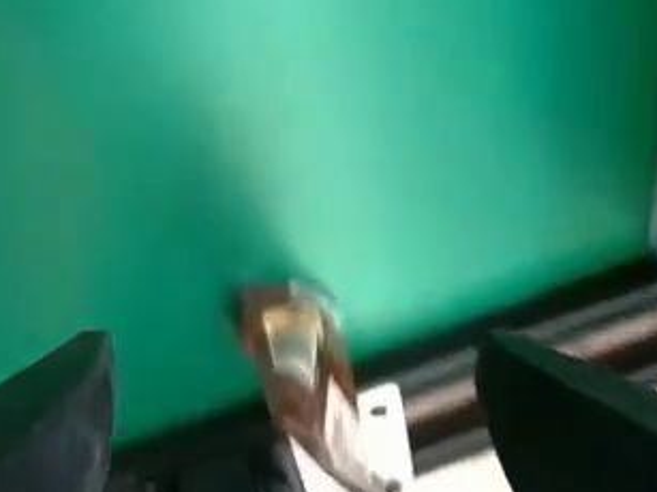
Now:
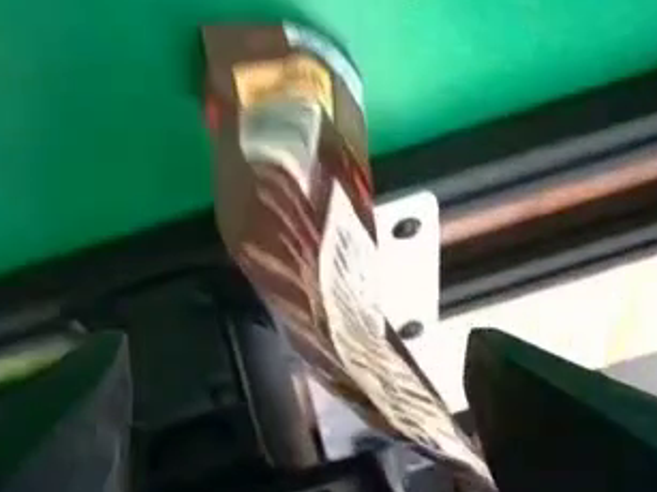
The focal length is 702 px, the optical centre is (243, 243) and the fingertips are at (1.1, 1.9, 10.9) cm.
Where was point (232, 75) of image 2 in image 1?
[259, 316]
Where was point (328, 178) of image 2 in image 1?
[325, 377]
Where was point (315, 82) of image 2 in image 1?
[312, 316]
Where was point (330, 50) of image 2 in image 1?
[320, 295]
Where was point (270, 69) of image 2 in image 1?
[279, 316]
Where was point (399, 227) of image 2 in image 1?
[374, 410]
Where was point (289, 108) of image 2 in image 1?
[298, 333]
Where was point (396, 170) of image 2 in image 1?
[368, 371]
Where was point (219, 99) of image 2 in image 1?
[252, 330]
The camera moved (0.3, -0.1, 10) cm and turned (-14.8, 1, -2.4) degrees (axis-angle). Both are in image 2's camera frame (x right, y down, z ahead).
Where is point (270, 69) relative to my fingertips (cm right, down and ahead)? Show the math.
In image 1: (279, 316)
Lens distortion: small
Corrected for the turn = (279, 316) rotated by (14.8, -1, 2.4) degrees = (268, 135)
Parallax in y = 135 - 69 = 66 px
Pixels from centre = 135 - 243 = -108 px
Depth = (focal length × move down - pixels from centre × move ahead) / parallax = (702 × (-0.1) - (-108) × 10) / 66 = (-70.2 - (-1080)) / 66 = 1009.8 / 66 = 15.3 cm
Right of the camera = (x - centre x) × depth / focal length = (270 - 243) × 15.3 / 702 = 0.6 cm
Down from the camera = (y - centre y) × depth / focal length = (69 - 243) × 15.3 / 702 = -3.8 cm
Offset = (right, down, depth) - fingertips = (0.6, -3.8, 15.3) - (1.1, 1.9, 10.9) = (-0.5, -5.7, 4.4) cm
Between the fingers? no
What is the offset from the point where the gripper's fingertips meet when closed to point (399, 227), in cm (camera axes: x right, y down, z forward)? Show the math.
In image 1: (374, 410)
Lens distortion: small
Corrected for the turn = (374, 410) rotated by (14.8, -1, 2.4) degrees = (355, 230)
Parallax in x = 355 - 399 = -44 px
Pixels from centre = 355 - 243 = 112 px
Depth = (focal length × move right - pixels from centre × move ahead) / parallax = (702 × 0.3 - 112 × 10) / (-44) = (210.6 - 1120) / (-44) = -909.4 / (-44) = 20.7 cm
Right of the camera = (x - centre x) × depth / focal length = (399 - 243) × 20.7 / 702 = 4.6 cm
Down from the camera = (y - centre y) × depth / focal length = (227 - 243) × 20.7 / 702 = -0.5 cm
Offset = (right, down, depth) - fingertips = (4.6, -0.5, 20.7) - (1.1, 1.9, 10.9) = (3.5, -2.4, 9.8) cm
Between the fingers? no
